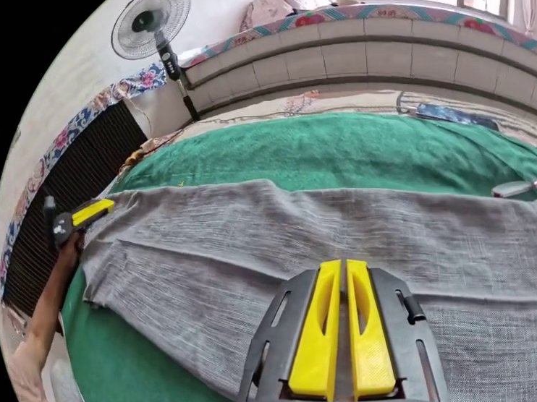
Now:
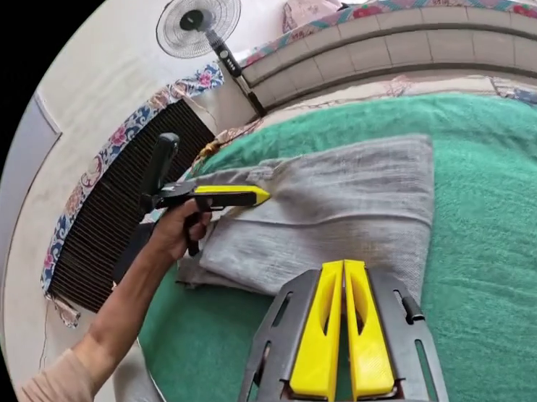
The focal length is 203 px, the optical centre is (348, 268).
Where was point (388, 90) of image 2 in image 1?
[288, 108]
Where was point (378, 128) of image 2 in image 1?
[244, 156]
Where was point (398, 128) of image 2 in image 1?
[259, 157]
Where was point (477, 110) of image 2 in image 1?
[347, 131]
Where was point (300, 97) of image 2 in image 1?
[234, 103]
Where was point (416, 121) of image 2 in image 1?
[278, 148]
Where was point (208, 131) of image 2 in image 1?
[142, 134]
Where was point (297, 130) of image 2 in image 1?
[191, 152]
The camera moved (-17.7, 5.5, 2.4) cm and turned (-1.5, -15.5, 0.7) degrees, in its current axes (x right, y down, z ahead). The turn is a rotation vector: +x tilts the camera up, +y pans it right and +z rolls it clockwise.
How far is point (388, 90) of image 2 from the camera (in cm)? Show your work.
In image 1: (288, 108)
Lens distortion: too large to triangulate
Depth: about 47.8 cm
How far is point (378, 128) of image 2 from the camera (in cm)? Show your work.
In image 1: (244, 156)
Lens distortion: too large to triangulate
Depth: about 36.3 cm
